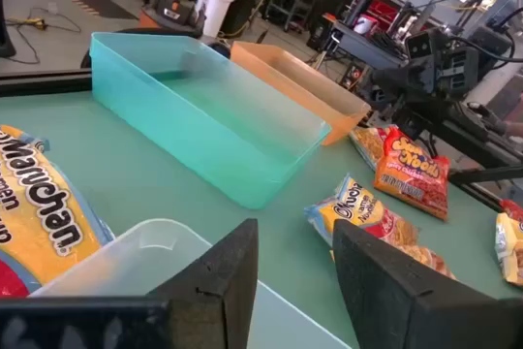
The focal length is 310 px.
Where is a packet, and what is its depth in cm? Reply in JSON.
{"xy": [411, 174], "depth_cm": 50.0}
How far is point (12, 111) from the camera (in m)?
0.285
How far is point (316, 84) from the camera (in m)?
0.677
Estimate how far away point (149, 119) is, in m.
0.331
